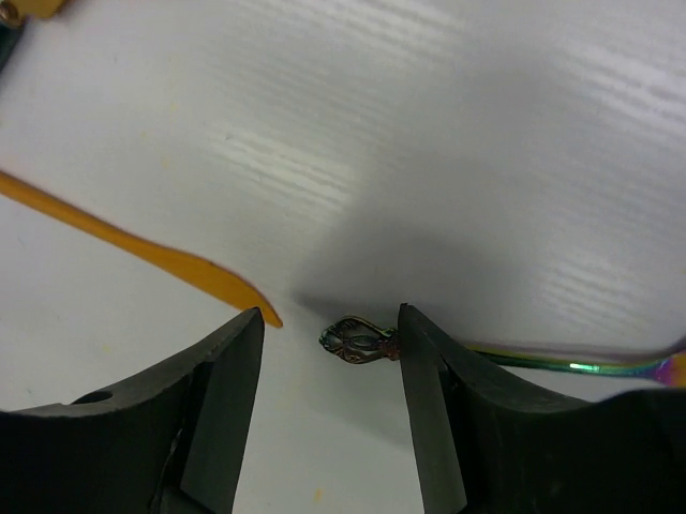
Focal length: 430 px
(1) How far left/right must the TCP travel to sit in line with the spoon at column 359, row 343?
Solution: Right 1.1cm.
